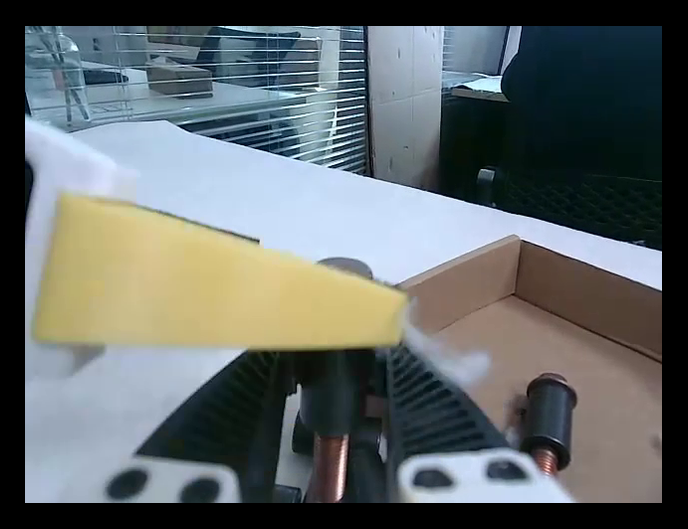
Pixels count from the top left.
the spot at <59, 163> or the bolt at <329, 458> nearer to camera The spot at <59, 163>
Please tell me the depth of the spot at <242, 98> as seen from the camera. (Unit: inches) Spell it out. Thirty-seven inches
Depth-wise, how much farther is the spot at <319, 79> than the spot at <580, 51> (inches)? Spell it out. Twenty-two inches
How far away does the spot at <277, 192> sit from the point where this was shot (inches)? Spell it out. Eighteen inches
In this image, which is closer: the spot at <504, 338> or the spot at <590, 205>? The spot at <504, 338>
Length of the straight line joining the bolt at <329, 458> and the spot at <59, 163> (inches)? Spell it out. Four inches
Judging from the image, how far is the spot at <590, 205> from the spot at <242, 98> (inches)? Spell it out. Twenty-eight inches
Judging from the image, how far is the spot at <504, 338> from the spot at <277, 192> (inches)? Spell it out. Eleven inches
